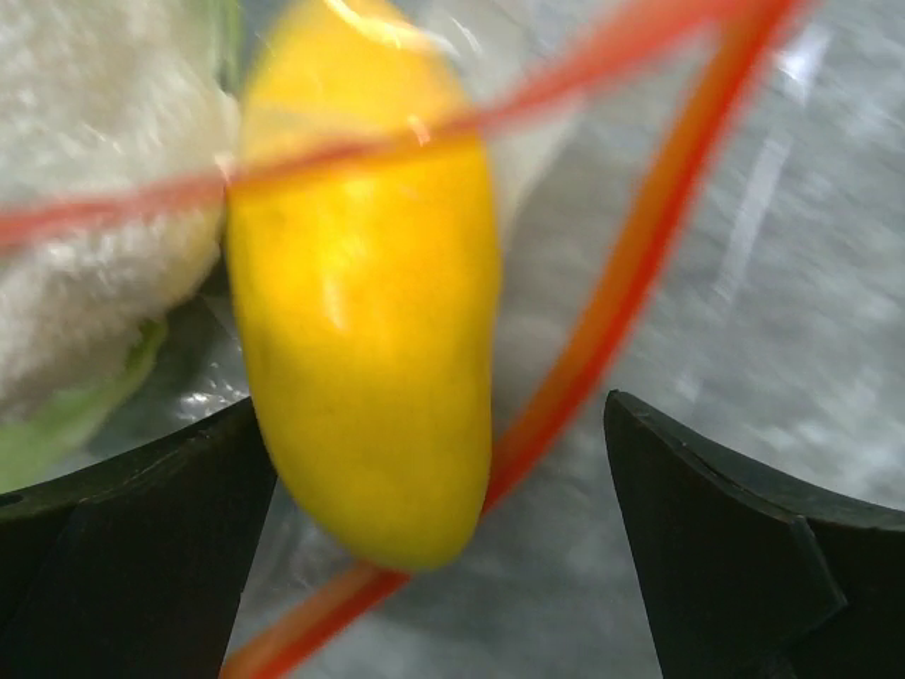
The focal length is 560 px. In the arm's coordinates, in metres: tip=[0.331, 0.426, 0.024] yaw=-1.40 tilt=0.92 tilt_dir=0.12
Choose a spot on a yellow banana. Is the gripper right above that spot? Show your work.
Yellow banana: pixel (361, 283)
Going straight down, the gripper lands at: (443, 405)
Gap right in the picture ≈ -0.015 m
Gap up in the picture ≈ 0.025 m
Picture right, in the arm's axes = (cos(yaw), sin(yaw)) = (cos(-1.40), sin(-1.40)) = (0.170, -0.985)
Picture up, in the arm's axes = (-sin(yaw), cos(yaw)) = (0.985, 0.170)
Move = gap right × picture right + gap up × picture up = -0.015 × (0.170, -0.985) + 0.025 × (0.985, 0.170) = (0.022, 0.019) m
Goal = tip + move = (0.331, 0.426) + (0.022, 0.019) = (0.353, 0.445) m
Length of the move = √(0.022² + 0.019²) = 0.029 m
Lined up (within 0.02 m)? 0.029 ≥ 0.02, so no
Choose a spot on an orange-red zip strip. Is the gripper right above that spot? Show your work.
Orange-red zip strip: pixel (622, 283)
Going straight down, the gripper lands at: (443, 405)
Gap right in the picture ≈ 0.053 m
Gap up in the picture ≈ 0.035 m
Picture right, in the arm's axes = (cos(yaw), sin(yaw)) = (cos(-1.40), sin(-1.40)) = (0.170, -0.985)
Picture up, in the arm's axes = (-sin(yaw), cos(yaw)) = (0.985, 0.170)
Move = gap right × picture right + gap up × picture up = 0.053 × (0.170, -0.985) + 0.035 × (0.985, 0.170) = (0.043, -0.046) m
Goal = tip + move = (0.331, 0.426) + (0.043, -0.046) = (0.374, 0.380) m
Length of the move = √(0.043² + (-0.046)²) = 0.063 m
Lined up (within 0.02 m)? 0.063 ≥ 0.02, so no
